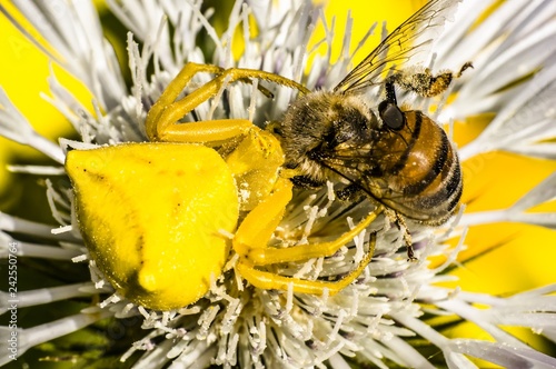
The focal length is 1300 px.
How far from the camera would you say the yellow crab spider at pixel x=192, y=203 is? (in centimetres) 5.7
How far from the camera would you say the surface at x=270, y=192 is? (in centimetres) 6.3
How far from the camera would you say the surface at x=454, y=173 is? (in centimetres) 5.8
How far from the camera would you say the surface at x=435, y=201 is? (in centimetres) 5.8
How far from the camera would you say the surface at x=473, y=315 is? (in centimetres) 7.0
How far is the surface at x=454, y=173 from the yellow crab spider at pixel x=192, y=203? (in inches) 0.5
